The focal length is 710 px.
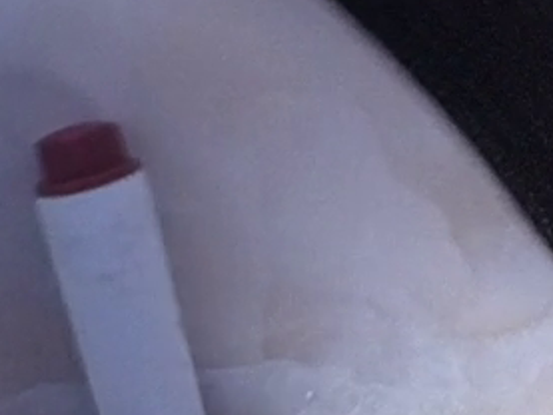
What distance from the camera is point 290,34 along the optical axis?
8.8cm

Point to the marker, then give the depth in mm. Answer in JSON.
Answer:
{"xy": [132, 374], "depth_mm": 82}

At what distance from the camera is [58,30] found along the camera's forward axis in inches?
3.21

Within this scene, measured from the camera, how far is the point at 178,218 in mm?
88

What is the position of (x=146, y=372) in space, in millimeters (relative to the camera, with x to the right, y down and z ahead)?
(-15, 20, 83)

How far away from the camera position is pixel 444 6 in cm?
9.0

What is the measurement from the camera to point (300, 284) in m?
0.093

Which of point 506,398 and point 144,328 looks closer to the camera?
point 144,328

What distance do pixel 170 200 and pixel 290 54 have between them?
2.4cm

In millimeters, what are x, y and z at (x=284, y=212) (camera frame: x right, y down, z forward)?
(1, 1, 91)

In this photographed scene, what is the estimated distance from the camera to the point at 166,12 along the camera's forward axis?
0.276ft

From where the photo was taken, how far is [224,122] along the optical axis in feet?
0.287

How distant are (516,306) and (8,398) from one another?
7.3 centimetres

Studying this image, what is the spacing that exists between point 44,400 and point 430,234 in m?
0.056

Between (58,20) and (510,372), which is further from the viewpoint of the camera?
(510,372)

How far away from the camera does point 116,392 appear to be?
83 millimetres
